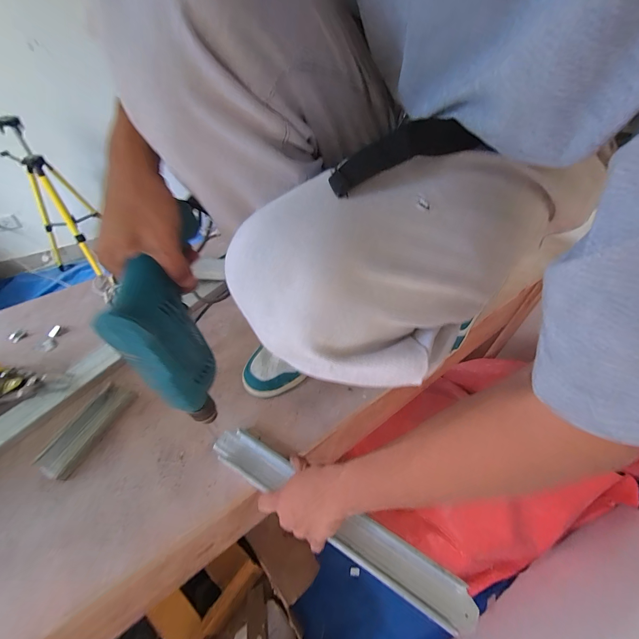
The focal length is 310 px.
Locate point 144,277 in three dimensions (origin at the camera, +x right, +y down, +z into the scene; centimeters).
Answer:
(-15.5, -3.7, 27.6)

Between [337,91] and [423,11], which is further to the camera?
[337,91]

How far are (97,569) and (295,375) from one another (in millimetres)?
345

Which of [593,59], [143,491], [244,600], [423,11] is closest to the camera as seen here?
[593,59]

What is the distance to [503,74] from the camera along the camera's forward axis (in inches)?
6.36

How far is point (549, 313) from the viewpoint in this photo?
0.163 meters

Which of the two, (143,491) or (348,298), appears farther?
(143,491)

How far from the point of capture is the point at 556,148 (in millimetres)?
181

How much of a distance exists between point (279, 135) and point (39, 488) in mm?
555

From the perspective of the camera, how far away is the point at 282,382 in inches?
20.53

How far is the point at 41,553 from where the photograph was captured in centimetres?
38.9

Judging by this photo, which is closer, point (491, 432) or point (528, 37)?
point (528, 37)

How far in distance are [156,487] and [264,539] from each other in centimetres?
53.4

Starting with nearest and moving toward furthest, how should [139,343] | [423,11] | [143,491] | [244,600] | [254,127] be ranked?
[423,11], [254,127], [139,343], [143,491], [244,600]

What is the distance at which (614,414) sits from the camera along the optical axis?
0.483 ft

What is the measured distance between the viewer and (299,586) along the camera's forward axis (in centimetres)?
78.8

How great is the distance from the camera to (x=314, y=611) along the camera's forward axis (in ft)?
2.989

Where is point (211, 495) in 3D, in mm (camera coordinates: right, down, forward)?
(-152, 247, 436)

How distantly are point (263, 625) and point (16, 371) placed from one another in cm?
78.4

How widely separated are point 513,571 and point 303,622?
0.610m

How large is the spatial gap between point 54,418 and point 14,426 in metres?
0.047

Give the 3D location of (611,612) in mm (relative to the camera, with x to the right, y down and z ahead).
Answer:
(510, 512, 543)

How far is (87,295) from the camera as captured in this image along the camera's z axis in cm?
68.2
